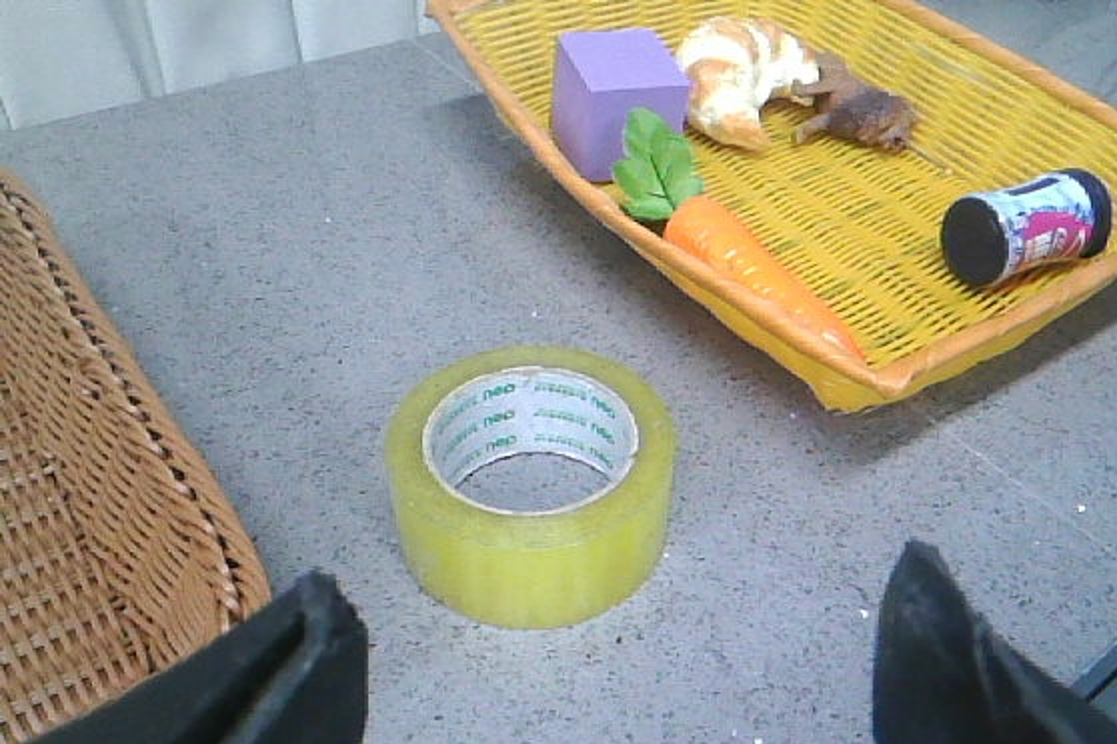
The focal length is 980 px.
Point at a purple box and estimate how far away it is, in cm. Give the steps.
Position in the image: (611, 71)
Endpoints: (553, 105), (687, 105)
Size in pixels = 687 - 553 = 134 px
Physical size ≈ 7.8 cm
Distance from the camera = focal length × physical size / size in pixels = 980 × 7.8 / 134 = 57.0 cm
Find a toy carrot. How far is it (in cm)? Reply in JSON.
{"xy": [655, 175], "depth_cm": 52.4}
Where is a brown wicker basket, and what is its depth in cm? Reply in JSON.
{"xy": [131, 565], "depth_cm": 34.5}
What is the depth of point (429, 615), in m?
0.373
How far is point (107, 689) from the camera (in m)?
0.328
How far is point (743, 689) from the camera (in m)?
0.355
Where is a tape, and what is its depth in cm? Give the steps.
Position in the image: (509, 569)
Endpoints: (391, 487), (669, 487)
Size in pixels = 669 - 391 = 278 px
Physical size ≈ 10.1 cm
Distance from the camera = focal length × physical size / size in pixels = 980 × 10.1 / 278 = 35.6 cm
